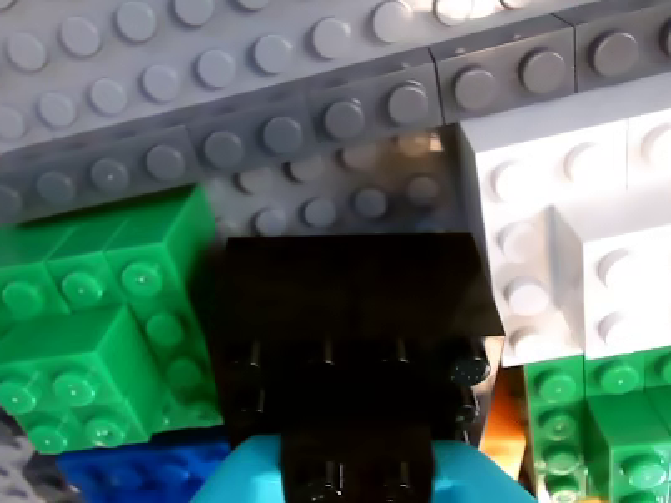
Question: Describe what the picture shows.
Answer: A close-up view of green, black, white and blue toy building bricks on a grey studded surface, with light blue gripper tips at the bottom edge.

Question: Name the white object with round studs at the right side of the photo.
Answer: Toy building bricks

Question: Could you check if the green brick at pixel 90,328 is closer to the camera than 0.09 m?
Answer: yes

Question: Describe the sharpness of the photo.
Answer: Somewhat soft and grainy

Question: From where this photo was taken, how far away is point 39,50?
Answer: 0.072 m

